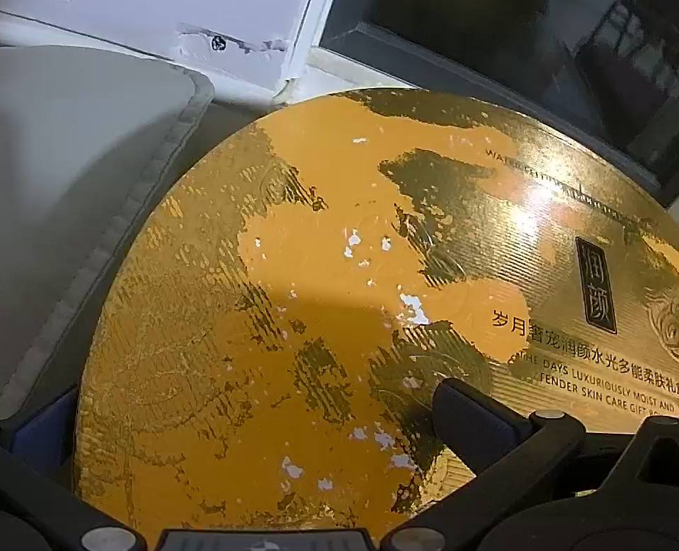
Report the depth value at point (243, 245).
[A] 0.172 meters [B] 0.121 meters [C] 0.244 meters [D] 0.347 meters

A

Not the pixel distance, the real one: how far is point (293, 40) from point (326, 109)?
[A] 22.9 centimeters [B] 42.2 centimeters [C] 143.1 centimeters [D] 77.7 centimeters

A

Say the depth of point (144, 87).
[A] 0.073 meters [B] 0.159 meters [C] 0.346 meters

C

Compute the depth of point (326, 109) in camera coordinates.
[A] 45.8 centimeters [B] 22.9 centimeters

B

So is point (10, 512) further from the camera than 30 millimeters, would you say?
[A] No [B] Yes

B

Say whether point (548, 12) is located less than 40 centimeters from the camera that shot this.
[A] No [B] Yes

A

